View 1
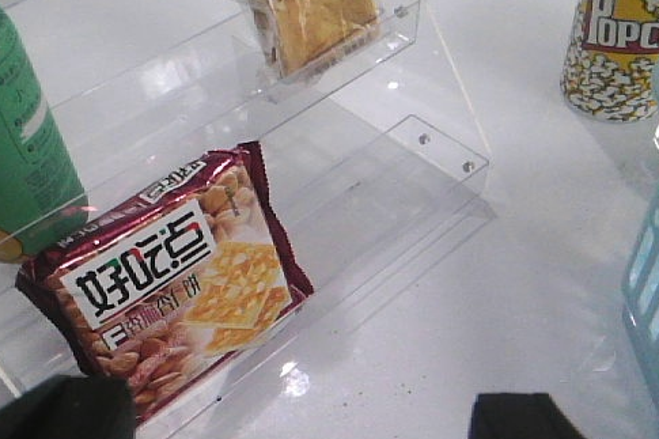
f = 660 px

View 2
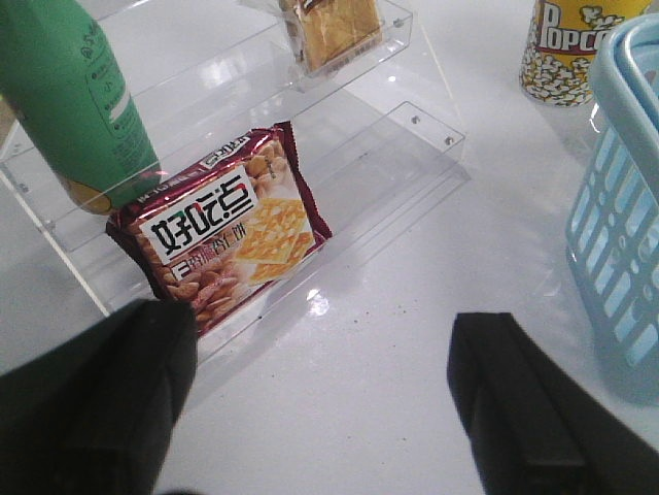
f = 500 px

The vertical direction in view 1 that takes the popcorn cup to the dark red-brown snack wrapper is down.
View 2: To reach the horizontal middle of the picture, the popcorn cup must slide left.
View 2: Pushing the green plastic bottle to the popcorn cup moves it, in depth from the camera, farther
